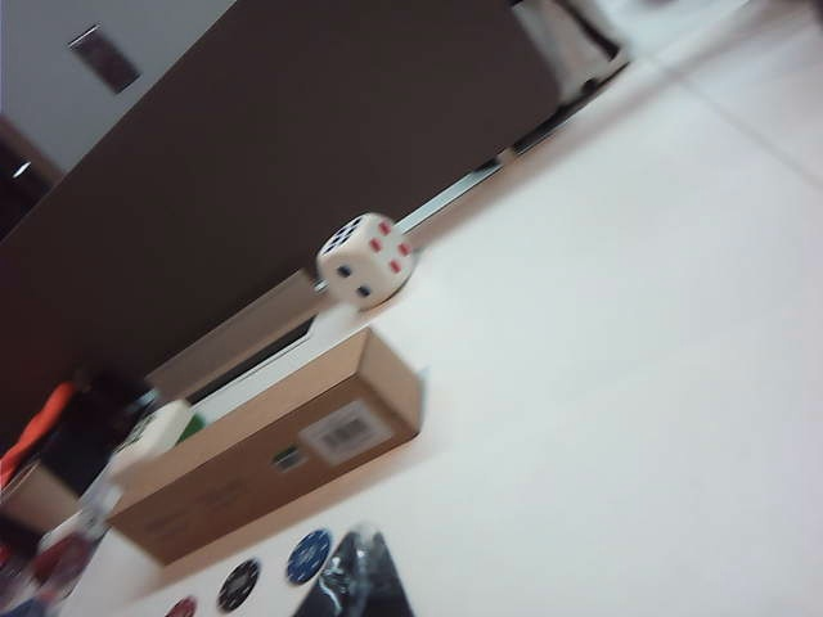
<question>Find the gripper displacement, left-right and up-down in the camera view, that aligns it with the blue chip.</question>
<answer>6.6 centimetres to the left, then 25.9 centimetres down</answer>
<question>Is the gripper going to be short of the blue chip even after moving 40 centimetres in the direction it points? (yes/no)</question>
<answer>No</answer>
